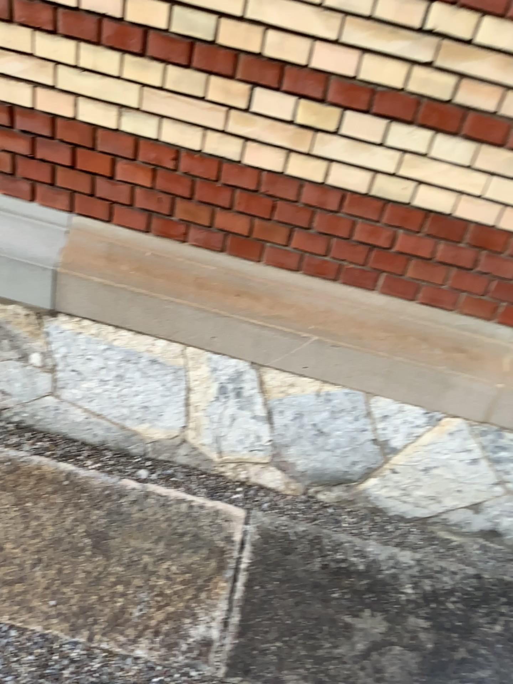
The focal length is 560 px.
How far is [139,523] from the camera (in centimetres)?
188

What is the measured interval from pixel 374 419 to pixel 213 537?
0.67m

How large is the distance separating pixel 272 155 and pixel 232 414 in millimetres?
881

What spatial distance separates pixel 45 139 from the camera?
1.68 m

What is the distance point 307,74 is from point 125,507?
1474 millimetres

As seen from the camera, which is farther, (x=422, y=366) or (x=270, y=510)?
(x=270, y=510)

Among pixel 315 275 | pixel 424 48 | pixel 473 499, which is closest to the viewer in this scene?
pixel 424 48

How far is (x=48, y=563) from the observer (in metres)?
1.70

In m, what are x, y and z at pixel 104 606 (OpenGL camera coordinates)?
(-0.44, -0.78, -1.62)

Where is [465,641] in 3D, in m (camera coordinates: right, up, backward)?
(0.66, -0.97, -1.77)

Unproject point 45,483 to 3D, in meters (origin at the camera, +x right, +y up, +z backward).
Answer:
(-0.73, -0.52, -1.94)

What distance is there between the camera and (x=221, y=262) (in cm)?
180

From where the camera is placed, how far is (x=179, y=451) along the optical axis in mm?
2086

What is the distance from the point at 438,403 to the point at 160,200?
3.61 ft

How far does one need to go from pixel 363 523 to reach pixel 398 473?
0.25 metres

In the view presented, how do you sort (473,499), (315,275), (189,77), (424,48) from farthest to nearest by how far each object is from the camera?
1. (473,499)
2. (315,275)
3. (189,77)
4. (424,48)

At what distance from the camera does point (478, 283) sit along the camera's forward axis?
1.73 metres

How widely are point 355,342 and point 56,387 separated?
42.2 inches

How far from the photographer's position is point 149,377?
1938 mm

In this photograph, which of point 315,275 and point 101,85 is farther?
point 315,275

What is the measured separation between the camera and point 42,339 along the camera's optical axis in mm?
1922

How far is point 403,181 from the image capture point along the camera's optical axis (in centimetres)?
161

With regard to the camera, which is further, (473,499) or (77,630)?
(473,499)
